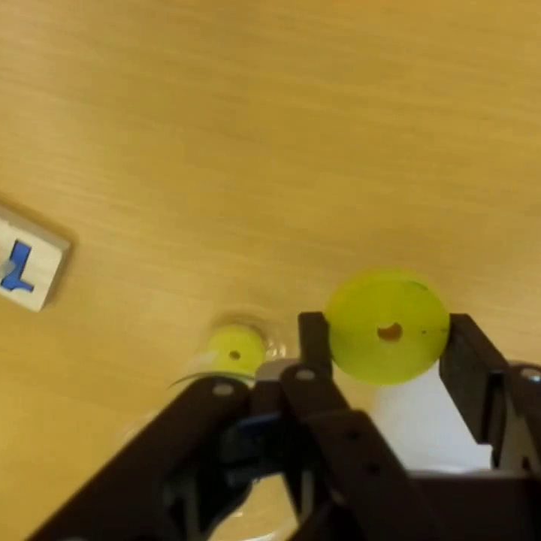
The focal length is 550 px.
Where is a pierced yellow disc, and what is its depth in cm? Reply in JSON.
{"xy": [389, 320], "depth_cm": 15.8}
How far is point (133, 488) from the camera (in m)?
0.089
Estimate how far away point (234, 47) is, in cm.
26.5
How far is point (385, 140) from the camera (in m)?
0.278
